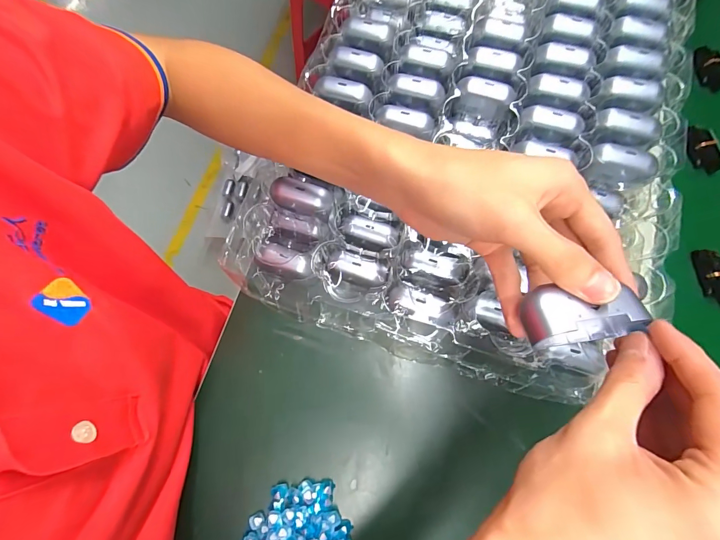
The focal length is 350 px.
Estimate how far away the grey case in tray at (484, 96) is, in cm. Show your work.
Edges: (457, 85), (515, 97)
Actual size: about 5.9 cm
Size in pixels = sqrt((515 - 457)^2 + (97 - 85)^2) = 59 px
Depth = focal length * actual size / size in pixels = 350 * 5.9 / 59 = 35.0 cm
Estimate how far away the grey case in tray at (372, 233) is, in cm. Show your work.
Edges: (339, 225), (398, 243)
Actual size: about 5.9 cm
Size in pixels = sqrt((398 - 339)^2 + (243 - 225)^2) = 62 px
Depth = focal length * actual size / size in pixels = 350 * 5.9 / 62 = 33.3 cm
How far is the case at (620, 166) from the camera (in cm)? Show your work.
Edges: (582, 171), (657, 170)
Actual size: about 6.8 cm
Size in pixels = sqrt((657 - 582)^2 + (171 - 170)^2) = 75 px
Depth = focal length * actual size / size in pixels = 350 * 6.8 / 75 = 31.7 cm
